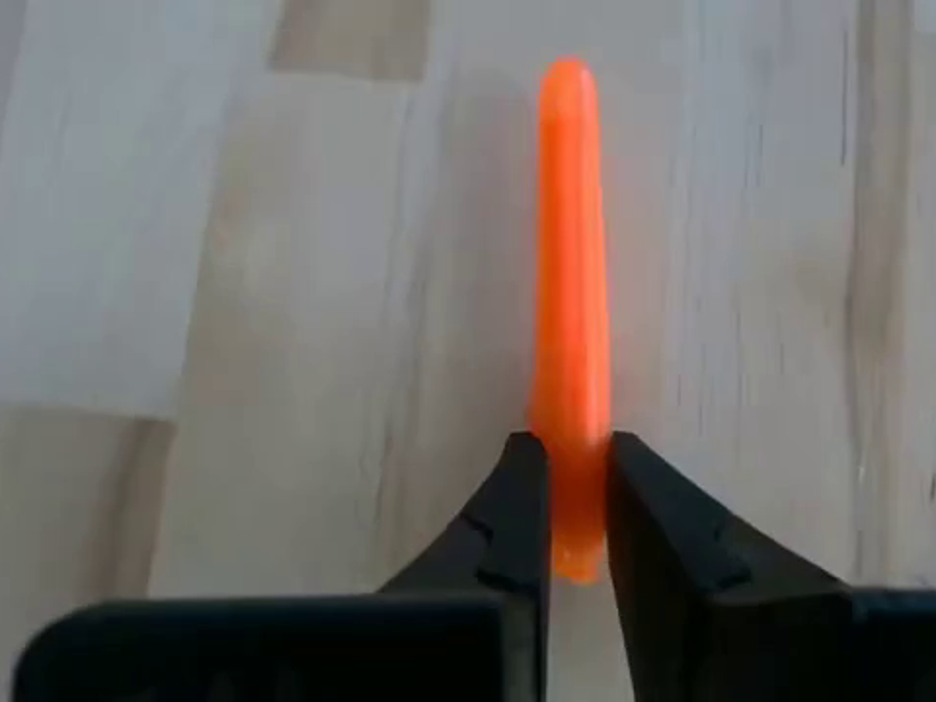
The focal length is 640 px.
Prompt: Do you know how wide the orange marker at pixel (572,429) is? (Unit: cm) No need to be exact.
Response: 1cm

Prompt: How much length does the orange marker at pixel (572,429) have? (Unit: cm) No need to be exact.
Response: 8cm

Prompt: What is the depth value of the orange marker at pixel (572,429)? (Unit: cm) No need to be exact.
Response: 9cm

